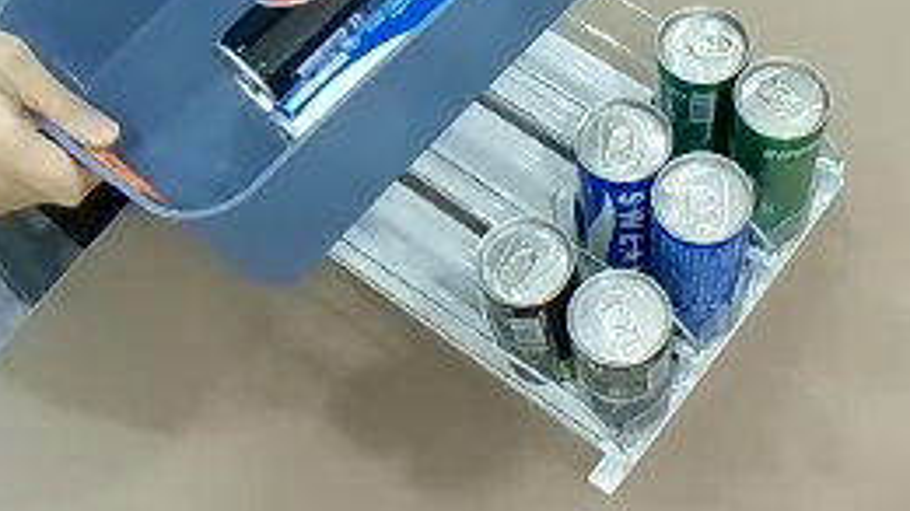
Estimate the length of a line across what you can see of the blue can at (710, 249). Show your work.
Physical size ~ 4.8 cm
Endpoints: (653, 245), (747, 253)
Apparent size = sqrt((747 - 653)**2 + (253 - 245)**2) = 94 px
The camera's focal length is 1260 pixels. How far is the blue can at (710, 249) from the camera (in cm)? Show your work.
Distance = focal length * physical size / apparent size = 1260 * 4.8 / 94 = 64.3 cm
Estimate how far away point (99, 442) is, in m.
0.730
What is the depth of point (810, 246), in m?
0.768
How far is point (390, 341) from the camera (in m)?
0.752
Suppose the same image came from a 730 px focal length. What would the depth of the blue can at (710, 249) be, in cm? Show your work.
Distance = focal length * physical size / apparent size = 730 * 4.8 / 94 = 37.3 cm
